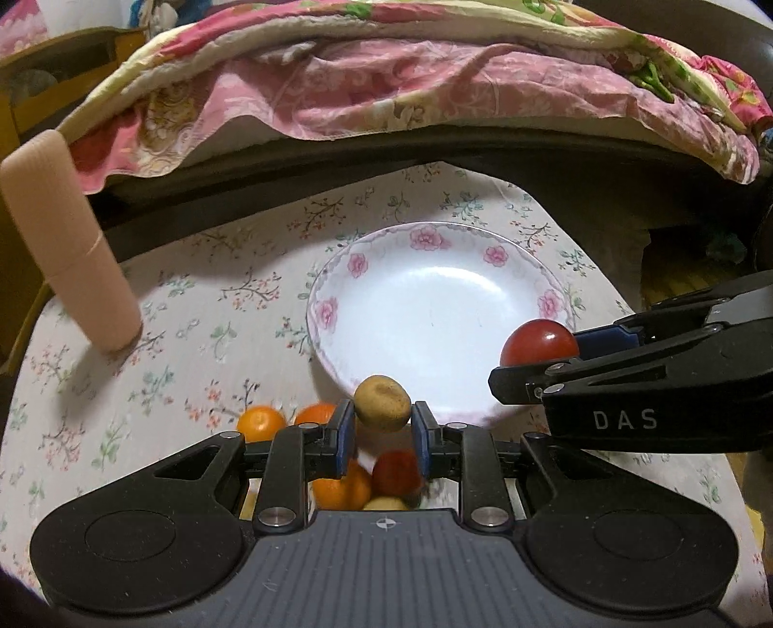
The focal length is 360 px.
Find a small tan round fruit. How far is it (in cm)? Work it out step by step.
Location: (383, 404)
Endpoints: (375, 430), (389, 377)
Size in the image = √((389 − 375)² + (430 − 377)²) = 55 px
Real size ≈ 2.4 cm
Distance from the camera = focal length × real size ÷ size in the image = 360 × 2.4 ÷ 55 = 15.7 cm
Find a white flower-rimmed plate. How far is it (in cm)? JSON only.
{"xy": [338, 290], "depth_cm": 26.3}
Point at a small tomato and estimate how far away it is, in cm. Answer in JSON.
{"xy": [397, 472], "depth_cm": 17.7}
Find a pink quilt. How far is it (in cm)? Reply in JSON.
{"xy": [387, 78], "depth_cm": 28.6}
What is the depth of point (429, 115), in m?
0.302
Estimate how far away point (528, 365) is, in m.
0.147
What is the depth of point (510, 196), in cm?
37.0
